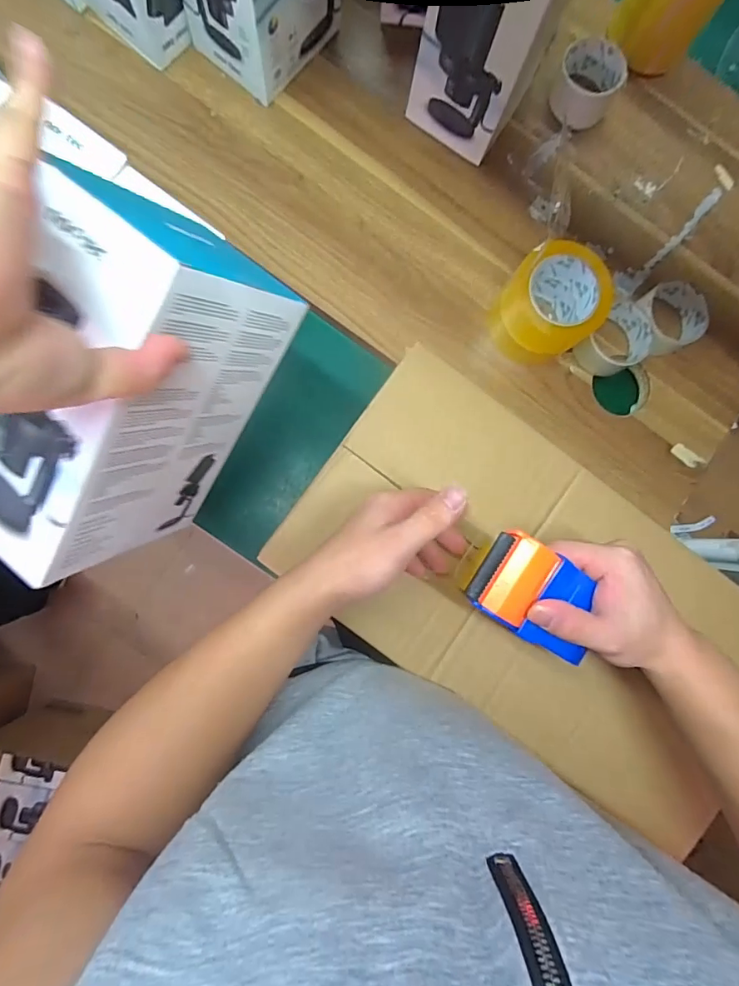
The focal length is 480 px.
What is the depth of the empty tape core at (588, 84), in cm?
62.5
